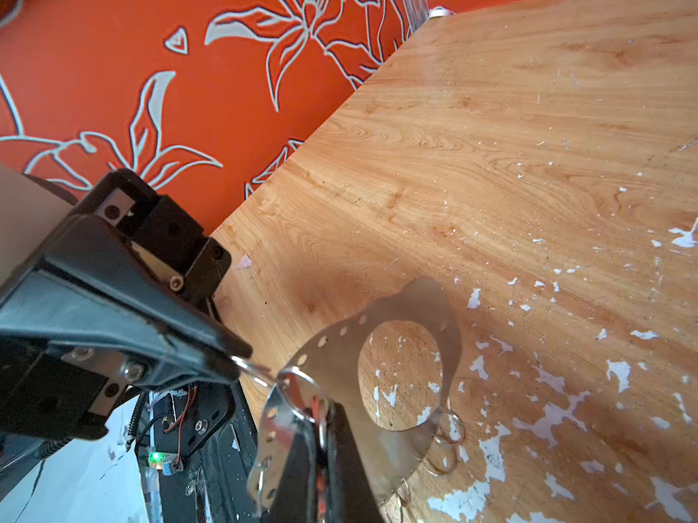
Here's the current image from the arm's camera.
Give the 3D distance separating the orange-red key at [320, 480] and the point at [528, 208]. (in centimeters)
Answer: Straight line: 30.5 cm.
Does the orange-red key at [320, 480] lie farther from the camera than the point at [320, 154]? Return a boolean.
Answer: False
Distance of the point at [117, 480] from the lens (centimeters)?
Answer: Roughly 33.1 cm from the viewpoint.
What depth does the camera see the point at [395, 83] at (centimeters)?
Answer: About 57.6 cm from the camera.
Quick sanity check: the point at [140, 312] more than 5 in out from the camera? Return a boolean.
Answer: False
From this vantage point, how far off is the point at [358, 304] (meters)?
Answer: About 0.322 m from the camera.
